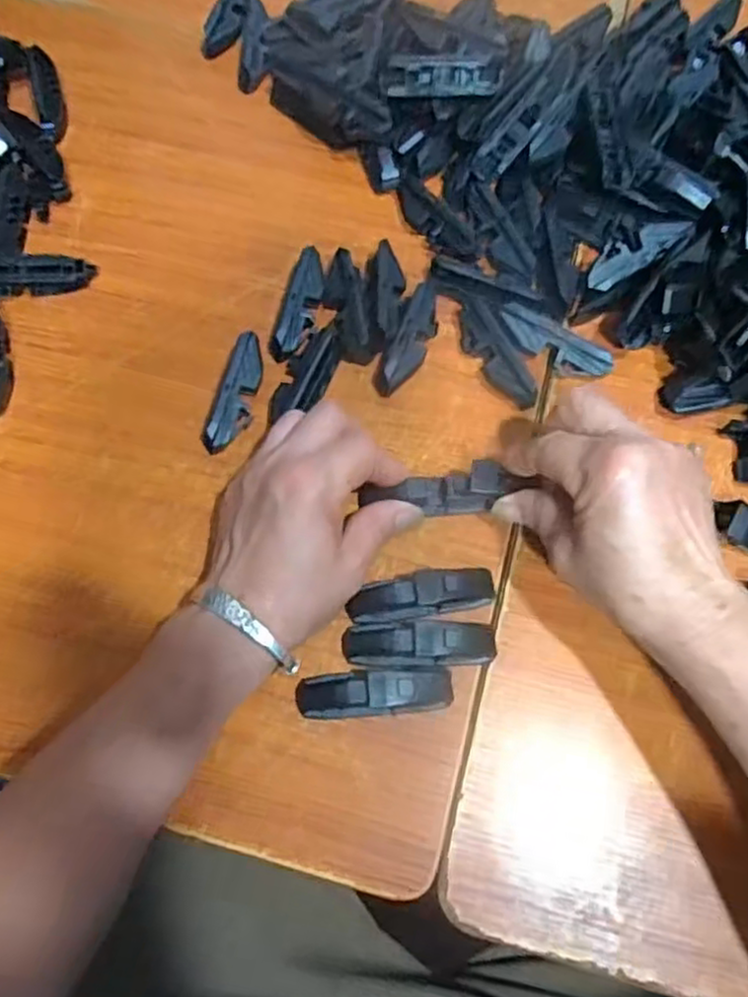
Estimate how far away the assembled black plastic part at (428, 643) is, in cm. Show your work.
Edge pixels: (341, 642), (495, 644)
True size ~ 7.7 cm
Apparent size = sqrt((495 - 341)**2 + (644 - 642)**2) = 154 px
Focal length ~ 720 px
Distance = focal length * true size / apparent size = 720 * 7.7 / 154 = 36.0 cm
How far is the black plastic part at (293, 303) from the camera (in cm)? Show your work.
Edge pixels: (314, 246), (276, 362)
True size ~ 7.4 cm
Apparent size = sqrt((314 - 276)**2 + (362 - 246)**2) = 122 px
Distance = focal length * true size / apparent size = 720 * 7.4 / 122 = 43.7 cm
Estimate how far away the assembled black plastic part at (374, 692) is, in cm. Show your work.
Edge pixels: (295, 699), (451, 685)
True size ~ 7.8 cm
Apparent size = sqrt((451 - 295)**2 + (699 - 685)**2) = 157 px
Distance = focal length * true size / apparent size = 720 * 7.8 / 157 = 35.8 cm
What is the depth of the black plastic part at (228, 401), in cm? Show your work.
Edge pixels: (255, 333), (211, 455)
True size ~ 7.3 cm
Apparent size = sqrt((255 - 211)**2 + (455 - 333)**2) = 130 px
Distance = focal length * true size / apparent size = 720 * 7.3 / 130 = 40.4 cm
